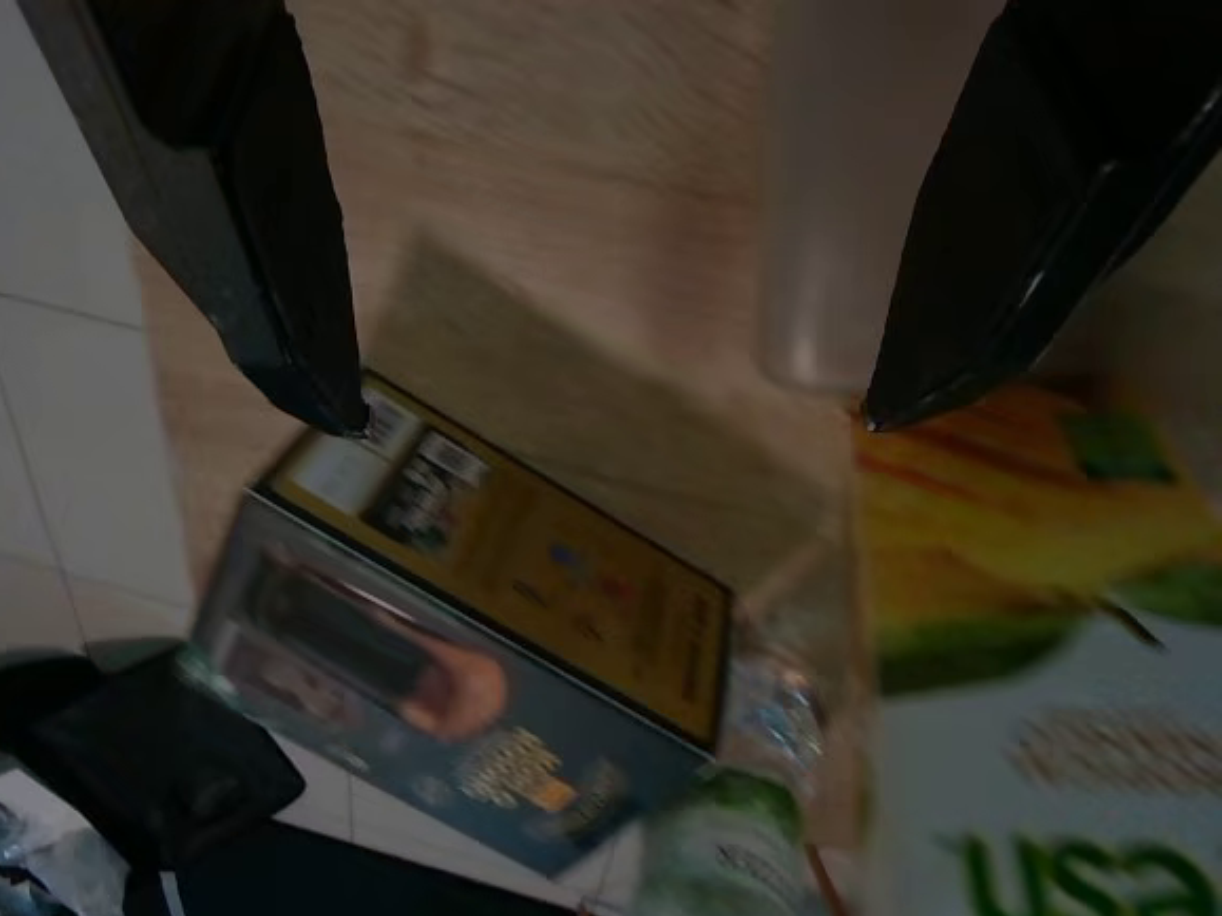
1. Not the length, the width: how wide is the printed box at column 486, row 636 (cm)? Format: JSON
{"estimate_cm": 13.6}
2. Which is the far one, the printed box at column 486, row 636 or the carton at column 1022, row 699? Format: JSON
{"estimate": "printed box"}
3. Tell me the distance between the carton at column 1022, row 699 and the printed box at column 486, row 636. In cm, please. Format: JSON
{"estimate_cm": 12.4}
